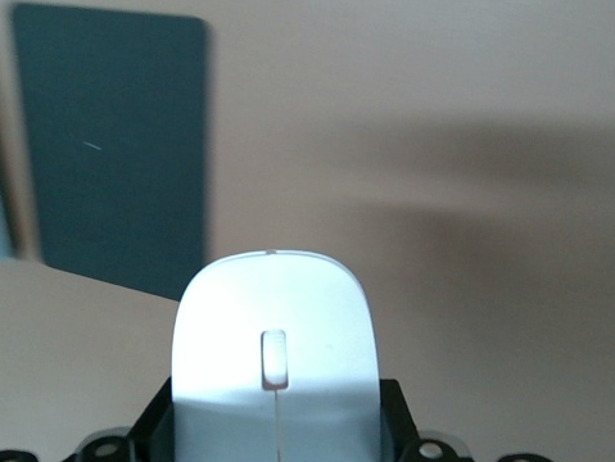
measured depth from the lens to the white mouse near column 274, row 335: 14.1 cm.
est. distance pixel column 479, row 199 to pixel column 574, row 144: 5.8 cm.
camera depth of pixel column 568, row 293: 29.6 cm.
